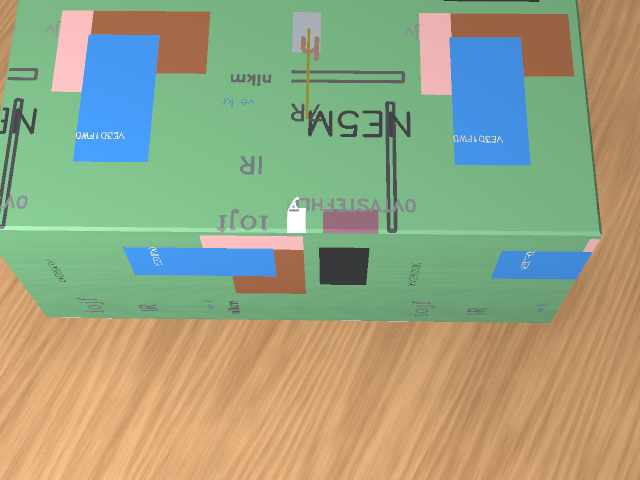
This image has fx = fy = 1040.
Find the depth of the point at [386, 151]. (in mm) 272 millimeters
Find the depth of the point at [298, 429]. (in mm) 312 millimeters
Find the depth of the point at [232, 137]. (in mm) 274 millimeters
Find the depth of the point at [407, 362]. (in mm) 320 millimeters
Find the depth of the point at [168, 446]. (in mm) 310 millimeters
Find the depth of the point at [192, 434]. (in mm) 311 millimeters
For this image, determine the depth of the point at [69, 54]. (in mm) 284 millimeters
